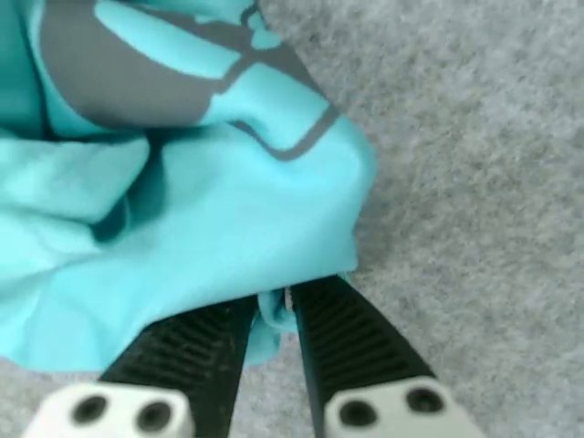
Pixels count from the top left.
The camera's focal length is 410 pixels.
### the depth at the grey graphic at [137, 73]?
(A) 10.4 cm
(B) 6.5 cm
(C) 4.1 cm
A

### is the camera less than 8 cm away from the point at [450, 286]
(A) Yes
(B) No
B

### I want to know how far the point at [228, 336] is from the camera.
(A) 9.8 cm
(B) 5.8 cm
A

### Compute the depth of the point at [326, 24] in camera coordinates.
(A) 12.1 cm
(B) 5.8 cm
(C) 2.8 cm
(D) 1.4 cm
A

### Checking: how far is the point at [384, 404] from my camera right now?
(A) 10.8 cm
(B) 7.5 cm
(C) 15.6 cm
B

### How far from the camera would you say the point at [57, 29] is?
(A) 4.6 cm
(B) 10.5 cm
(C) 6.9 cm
B

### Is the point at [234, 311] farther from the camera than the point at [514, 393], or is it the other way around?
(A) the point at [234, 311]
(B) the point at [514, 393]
B

